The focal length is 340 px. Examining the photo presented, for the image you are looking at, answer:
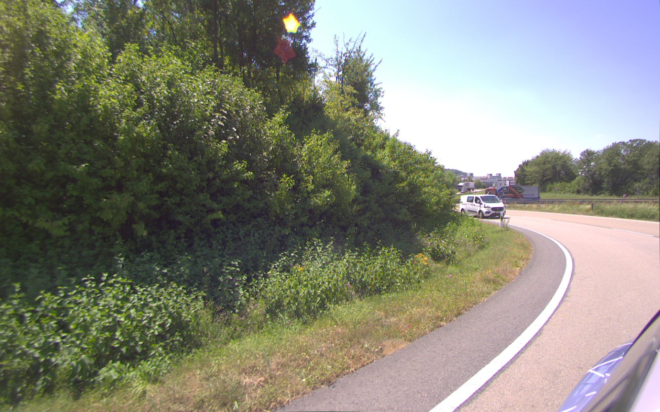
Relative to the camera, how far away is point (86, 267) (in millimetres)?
5056

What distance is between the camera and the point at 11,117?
15.5 ft

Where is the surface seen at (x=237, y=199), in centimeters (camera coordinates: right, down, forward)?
(-172, -4, 661)

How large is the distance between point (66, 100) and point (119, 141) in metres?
0.88

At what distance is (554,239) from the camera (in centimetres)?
1402

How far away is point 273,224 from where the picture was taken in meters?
8.34

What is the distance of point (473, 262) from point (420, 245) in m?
1.47

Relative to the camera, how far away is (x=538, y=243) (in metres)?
12.7

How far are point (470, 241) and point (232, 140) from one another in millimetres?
8991

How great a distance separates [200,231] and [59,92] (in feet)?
9.93

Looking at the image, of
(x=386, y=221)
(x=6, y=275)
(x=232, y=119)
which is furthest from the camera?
(x=386, y=221)

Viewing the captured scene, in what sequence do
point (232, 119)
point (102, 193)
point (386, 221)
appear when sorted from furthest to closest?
1. point (386, 221)
2. point (232, 119)
3. point (102, 193)

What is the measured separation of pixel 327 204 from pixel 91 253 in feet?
16.1

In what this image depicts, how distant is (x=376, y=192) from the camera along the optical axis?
11070mm

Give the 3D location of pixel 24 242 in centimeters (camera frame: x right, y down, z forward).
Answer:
(-432, 56, 489)

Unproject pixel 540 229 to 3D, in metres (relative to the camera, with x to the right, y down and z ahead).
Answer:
(11.37, 1.42, 18.05)

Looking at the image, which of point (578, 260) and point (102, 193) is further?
point (578, 260)

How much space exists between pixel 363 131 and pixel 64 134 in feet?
43.5

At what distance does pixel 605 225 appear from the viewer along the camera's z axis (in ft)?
62.7

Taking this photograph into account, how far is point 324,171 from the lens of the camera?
8.85 metres

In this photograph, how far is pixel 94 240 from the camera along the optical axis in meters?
5.77

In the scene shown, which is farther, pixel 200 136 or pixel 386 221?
pixel 386 221

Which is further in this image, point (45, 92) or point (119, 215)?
point (119, 215)
